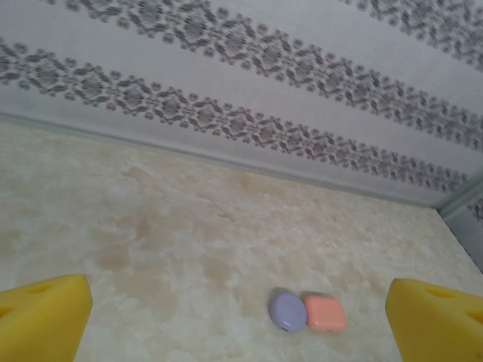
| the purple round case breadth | 50 mm. |
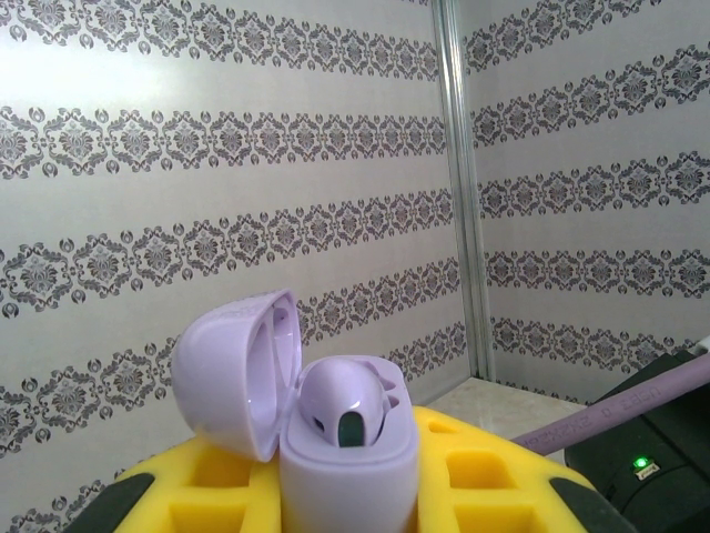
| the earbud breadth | 13 mm. |
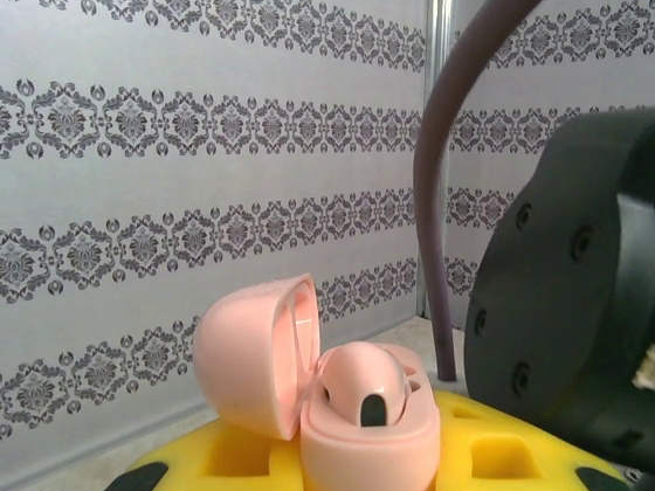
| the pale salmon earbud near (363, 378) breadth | 13 mm. |
